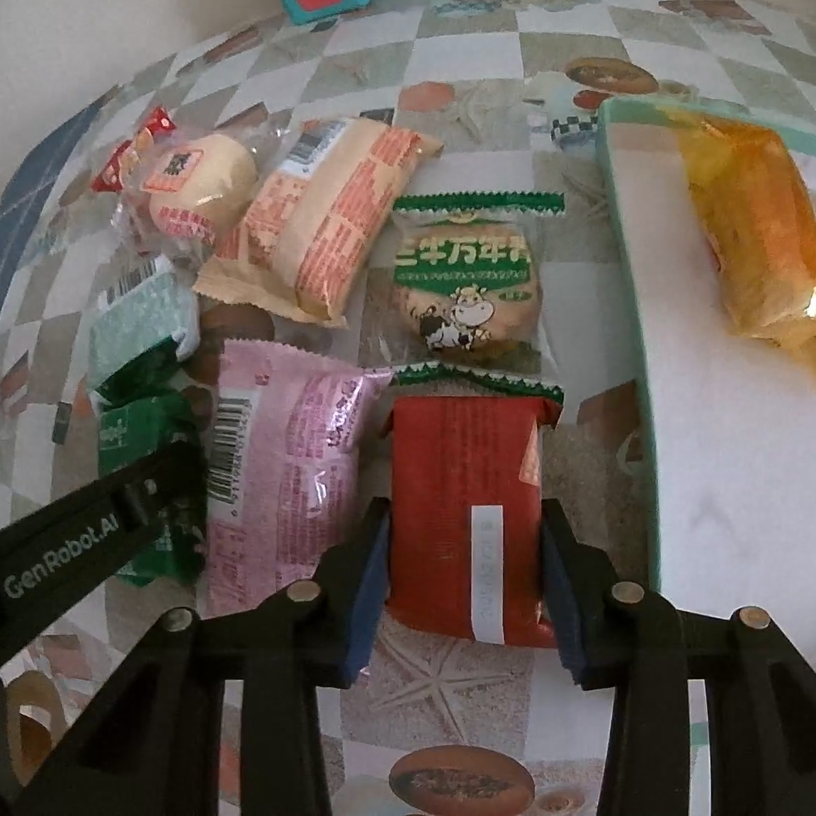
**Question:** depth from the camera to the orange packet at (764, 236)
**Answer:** 10.3 centimetres.

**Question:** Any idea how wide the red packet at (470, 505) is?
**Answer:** 3.9 centimetres.

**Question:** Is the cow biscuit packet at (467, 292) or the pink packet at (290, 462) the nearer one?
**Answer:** The pink packet.

